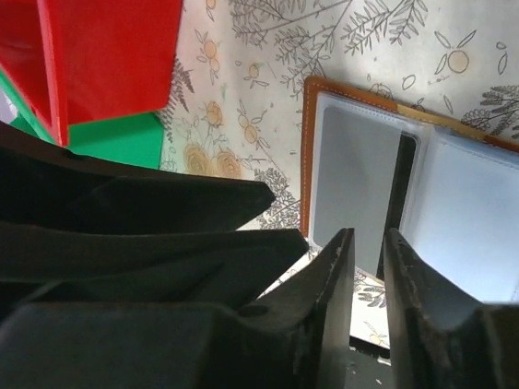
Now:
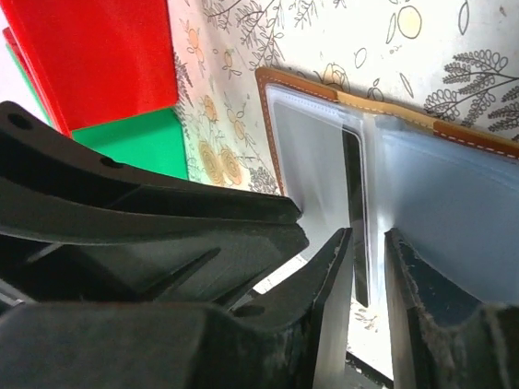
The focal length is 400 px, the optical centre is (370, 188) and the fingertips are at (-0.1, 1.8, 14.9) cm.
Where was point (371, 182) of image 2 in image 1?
[420, 176]
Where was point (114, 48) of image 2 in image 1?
[127, 50]
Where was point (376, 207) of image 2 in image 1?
[420, 196]
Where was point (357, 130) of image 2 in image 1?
[416, 135]
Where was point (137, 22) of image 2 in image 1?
[150, 29]
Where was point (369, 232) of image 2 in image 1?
[407, 217]
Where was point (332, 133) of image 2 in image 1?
[390, 136]
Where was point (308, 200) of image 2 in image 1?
[347, 192]
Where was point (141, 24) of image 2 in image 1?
[153, 31]
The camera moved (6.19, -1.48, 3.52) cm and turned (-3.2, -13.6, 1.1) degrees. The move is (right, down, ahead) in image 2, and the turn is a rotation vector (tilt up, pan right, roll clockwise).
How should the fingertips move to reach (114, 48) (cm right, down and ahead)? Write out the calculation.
In image 1: (127, 50)
Lens distortion: small
Without the rotation = (127, 50) rotated by (3.2, 13.6, -1.1) degrees = (237, 44)
Parallax in x = 237 - 114 = 123 px
Pixels from centre = 237 - 370 = -133 px
Depth = (focal length * move right - pixels from centre * move ahead) / parallax = (400 * 6.19 - (-133) * 3.52) / 123 = (2476 - (-468.16)) / 123 = 2944.16 / 123 = 23.9 cm
Right of the camera: about -15.5 cm
Down from the camera: about -8.5 cm
Offset = (right, down, depth) - fingertips = (-15.5, -8.5, 23.9) - (-0.1, 1.8, 14.9) = (-15.4, -10.3, 9.0) cm
Between the fingers? no
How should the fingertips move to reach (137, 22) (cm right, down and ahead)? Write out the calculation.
In image 1: (150, 29)
Lens distortion: small
Without the rotation = (150, 29) rotated by (3.2, 13.6, -1.1) degrees = (255, 22)
Parallax in x = 255 - 137 = 118 px
Pixels from centre = 255 - 370 = -115 px
Depth = (focal length * move right - pixels from centre * move ahead) / parallax = (400 * 6.19 - (-115) * 3.52) / 118 = (2476 - (-404.8)) / 118 = 2880.8 / 118 = 24.4 cm
Right of the camera: about -14.4 cm
Down from the camera: about -10.2 cm
Offset = (right, down, depth) - fingertips = (-14.4, -10.2, 24.4) - (-0.1, 1.8, 14.9) = (-14.3, -12.0, 9.5) cm
Between the fingers? no
